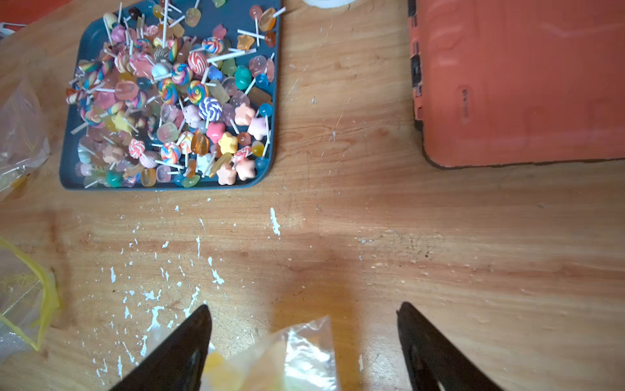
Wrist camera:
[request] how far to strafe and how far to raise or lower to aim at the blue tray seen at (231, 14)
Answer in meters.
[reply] Left by 0.100 m; up by 0.152 m
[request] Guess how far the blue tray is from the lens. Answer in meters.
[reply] Around 0.284 m
